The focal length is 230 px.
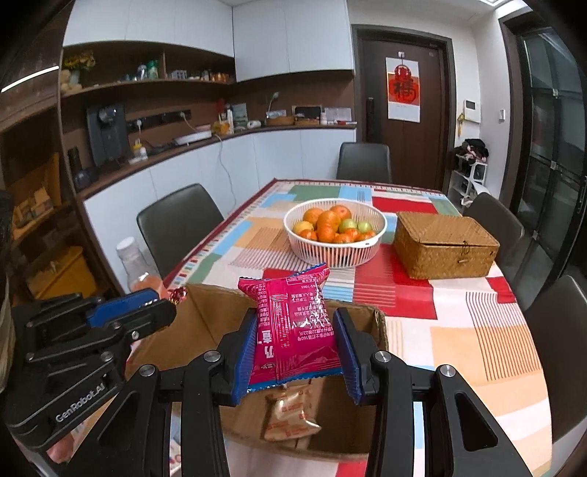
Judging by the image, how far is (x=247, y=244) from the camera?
24.33 inches

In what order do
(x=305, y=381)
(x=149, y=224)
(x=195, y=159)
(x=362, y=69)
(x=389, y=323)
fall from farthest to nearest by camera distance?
1. (x=362, y=69)
2. (x=195, y=159)
3. (x=149, y=224)
4. (x=389, y=323)
5. (x=305, y=381)

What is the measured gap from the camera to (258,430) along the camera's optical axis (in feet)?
0.742

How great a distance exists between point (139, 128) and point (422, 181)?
2595 mm

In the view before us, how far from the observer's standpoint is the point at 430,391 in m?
0.061

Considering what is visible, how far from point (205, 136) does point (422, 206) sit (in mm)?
1307

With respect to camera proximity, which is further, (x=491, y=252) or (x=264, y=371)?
(x=491, y=252)

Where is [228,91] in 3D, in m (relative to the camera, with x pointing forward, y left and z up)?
(1.841, 0.723, 1.686)

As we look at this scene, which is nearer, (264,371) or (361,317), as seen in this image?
(264,371)

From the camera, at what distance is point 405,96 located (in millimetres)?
1634

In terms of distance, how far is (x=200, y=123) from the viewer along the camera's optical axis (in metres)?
1.672

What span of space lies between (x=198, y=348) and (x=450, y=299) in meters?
0.475

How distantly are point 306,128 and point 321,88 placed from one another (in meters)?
0.497

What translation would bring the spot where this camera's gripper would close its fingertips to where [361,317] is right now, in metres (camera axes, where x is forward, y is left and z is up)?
(0.095, -0.066, -0.032)

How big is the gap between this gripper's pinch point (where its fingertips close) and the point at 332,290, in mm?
328

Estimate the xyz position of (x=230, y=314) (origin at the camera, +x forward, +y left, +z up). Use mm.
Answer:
(269, 84, -78)

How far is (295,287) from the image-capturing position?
120mm

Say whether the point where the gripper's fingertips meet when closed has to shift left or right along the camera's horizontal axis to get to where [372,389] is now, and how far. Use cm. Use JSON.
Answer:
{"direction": "right", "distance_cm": 2.5}

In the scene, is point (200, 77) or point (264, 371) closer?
point (264, 371)

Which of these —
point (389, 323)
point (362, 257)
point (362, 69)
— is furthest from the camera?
point (362, 69)

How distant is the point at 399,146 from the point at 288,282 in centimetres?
237.5

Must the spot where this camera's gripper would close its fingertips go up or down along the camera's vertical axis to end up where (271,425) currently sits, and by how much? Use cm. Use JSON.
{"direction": "down", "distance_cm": 17.1}

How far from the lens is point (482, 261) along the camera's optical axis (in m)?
0.407

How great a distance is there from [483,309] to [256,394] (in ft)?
1.529

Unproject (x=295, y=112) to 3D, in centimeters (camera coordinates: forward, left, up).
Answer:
(182.4, 2.0, 130.4)

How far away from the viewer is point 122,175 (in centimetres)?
73.3

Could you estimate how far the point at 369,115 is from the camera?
1859 mm
